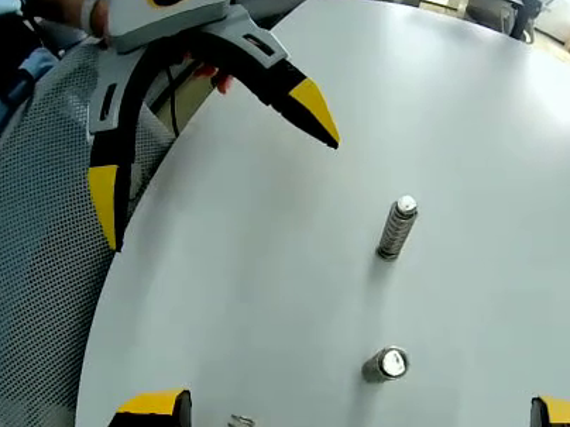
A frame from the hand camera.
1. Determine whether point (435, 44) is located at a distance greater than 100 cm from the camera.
No
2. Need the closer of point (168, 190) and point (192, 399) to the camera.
Point (192, 399) is the nearer one.
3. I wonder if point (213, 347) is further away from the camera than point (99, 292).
No
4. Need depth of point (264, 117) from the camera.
29.7 cm from the camera.
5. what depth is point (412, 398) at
Roughly 14.5 cm from the viewpoint.
